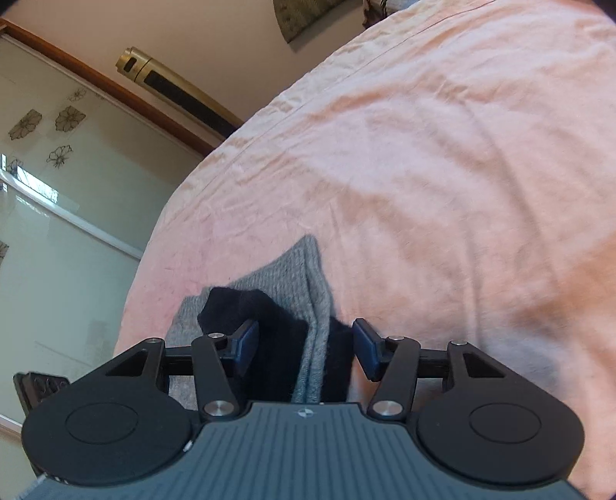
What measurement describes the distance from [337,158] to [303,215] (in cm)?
6.0

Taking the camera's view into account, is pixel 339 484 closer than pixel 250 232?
Yes

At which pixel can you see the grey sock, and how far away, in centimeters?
[304, 277], 18.6 centimeters

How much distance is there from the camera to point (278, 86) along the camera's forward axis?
1.13 metres

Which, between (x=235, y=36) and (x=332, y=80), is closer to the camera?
(x=332, y=80)

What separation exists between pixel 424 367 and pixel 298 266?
12.5cm

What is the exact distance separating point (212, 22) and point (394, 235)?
1.27m

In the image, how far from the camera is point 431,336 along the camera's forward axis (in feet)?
0.39

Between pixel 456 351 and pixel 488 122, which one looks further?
pixel 488 122

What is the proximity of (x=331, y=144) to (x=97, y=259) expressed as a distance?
3.087ft

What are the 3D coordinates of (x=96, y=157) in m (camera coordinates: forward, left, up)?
(0.933, 0.899, 0.429)

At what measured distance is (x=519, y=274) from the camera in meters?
0.10

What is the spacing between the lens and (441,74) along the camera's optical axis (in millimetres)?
187

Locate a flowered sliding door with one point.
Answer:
[57,192]

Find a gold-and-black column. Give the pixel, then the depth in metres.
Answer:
[173, 88], 0.927 metres

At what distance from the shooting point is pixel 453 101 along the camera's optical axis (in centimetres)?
16.7

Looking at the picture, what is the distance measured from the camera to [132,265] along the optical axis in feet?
3.01

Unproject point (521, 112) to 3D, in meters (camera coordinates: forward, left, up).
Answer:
(0.120, -0.132, 0.089)

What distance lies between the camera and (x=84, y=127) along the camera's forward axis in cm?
90.9

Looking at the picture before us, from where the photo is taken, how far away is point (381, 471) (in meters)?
0.04
